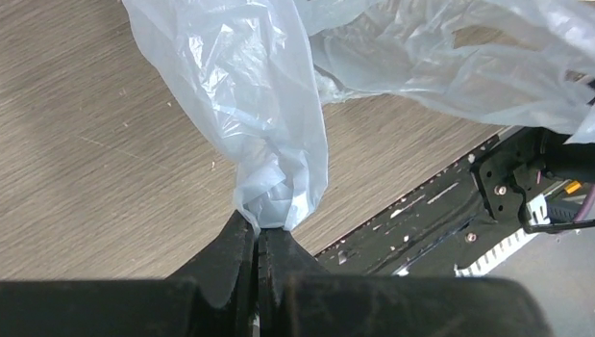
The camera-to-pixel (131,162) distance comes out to 296 mm.
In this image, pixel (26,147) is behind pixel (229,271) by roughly 183 mm.
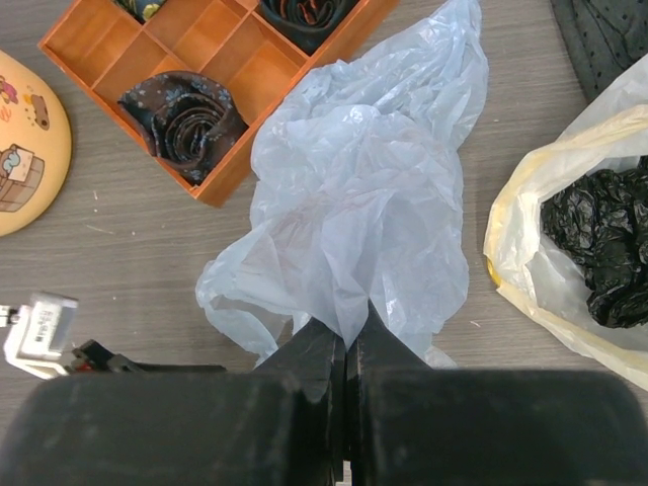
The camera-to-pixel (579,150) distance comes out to 299 mm.
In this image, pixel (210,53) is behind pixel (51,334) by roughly 200 mm.
